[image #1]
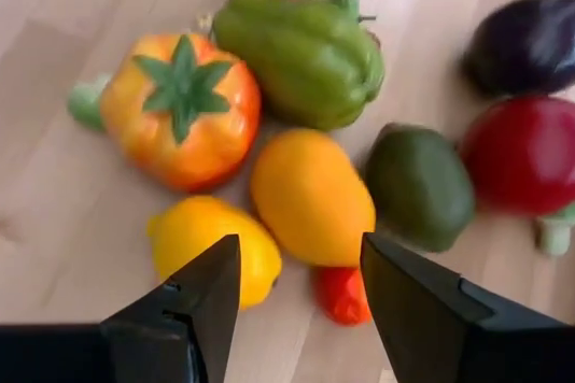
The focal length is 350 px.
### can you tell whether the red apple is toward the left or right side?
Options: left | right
right

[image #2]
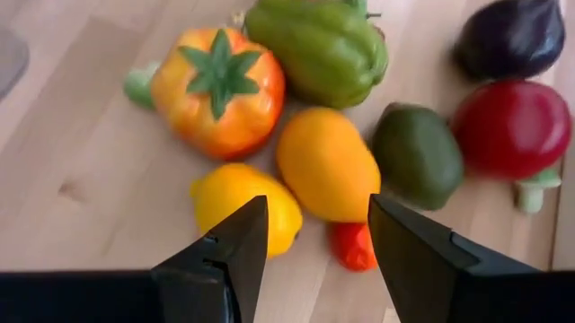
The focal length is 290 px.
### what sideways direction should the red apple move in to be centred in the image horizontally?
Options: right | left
left

